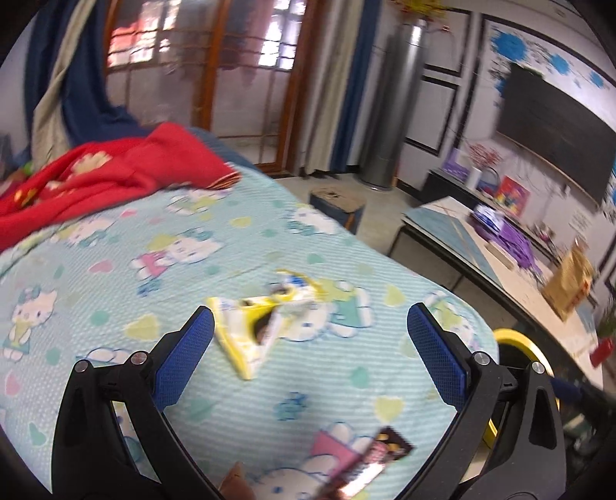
measured depth of the light-blue cartoon-print blanket at (x=239, y=246) (cm): 30.3
the yellow wrapper at (x=254, y=327) camera range (cm): 19.1
distance the yellow wrapper at (x=254, y=327) to the light-blue cartoon-print blanket at (x=239, y=246) (cm): 13.9
point (x=453, y=143) to point (x=249, y=64) straight line (cm): 194.9
point (x=297, y=307) depth (from camera) (cm): 21.0
